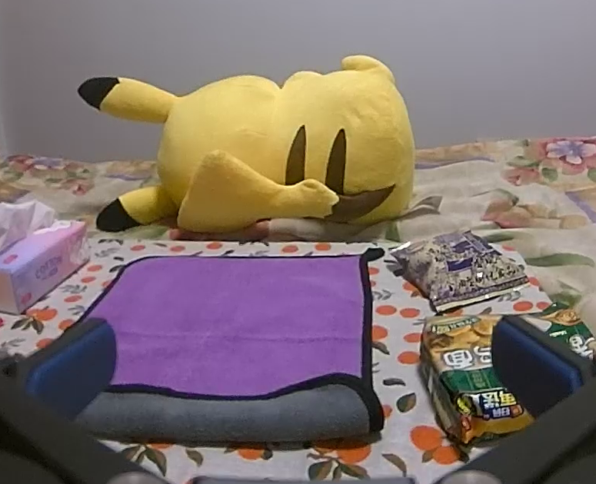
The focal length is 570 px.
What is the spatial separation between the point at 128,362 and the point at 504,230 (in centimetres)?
53.3

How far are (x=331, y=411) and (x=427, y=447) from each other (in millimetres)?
73

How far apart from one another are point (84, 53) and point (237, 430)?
1851 mm

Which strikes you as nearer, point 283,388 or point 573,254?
point 283,388

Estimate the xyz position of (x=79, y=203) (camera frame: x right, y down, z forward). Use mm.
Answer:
(-404, -66, 1002)

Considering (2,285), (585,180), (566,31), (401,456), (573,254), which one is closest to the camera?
(401,456)

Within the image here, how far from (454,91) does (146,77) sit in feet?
3.466

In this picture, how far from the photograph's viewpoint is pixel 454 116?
1806mm

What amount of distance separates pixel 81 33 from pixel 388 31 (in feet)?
3.574

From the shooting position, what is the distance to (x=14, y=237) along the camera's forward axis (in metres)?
0.600

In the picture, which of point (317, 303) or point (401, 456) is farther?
point (317, 303)

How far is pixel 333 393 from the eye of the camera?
1.305ft

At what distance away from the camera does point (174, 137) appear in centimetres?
81.6

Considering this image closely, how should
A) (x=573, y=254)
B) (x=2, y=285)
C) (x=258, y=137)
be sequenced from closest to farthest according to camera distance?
(x=2, y=285)
(x=573, y=254)
(x=258, y=137)

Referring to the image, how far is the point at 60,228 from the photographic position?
655mm

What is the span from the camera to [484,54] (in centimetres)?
171.4

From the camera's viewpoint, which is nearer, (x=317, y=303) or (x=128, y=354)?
(x=128, y=354)

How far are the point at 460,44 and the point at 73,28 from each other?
4.471 ft

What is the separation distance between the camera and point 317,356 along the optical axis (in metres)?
0.486

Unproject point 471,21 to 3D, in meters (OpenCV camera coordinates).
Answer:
(0.563, -0.703, 1.681)

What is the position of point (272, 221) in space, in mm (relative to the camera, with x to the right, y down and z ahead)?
(-37, -30, 841)

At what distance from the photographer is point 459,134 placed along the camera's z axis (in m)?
1.825

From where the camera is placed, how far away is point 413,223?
0.825m
